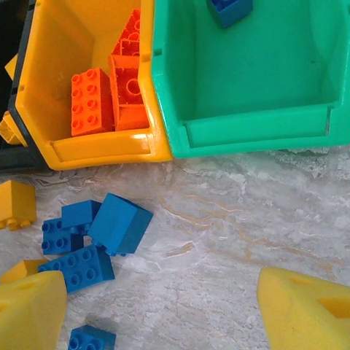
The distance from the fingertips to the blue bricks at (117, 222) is 13cm.
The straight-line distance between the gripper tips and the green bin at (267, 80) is 20cm.
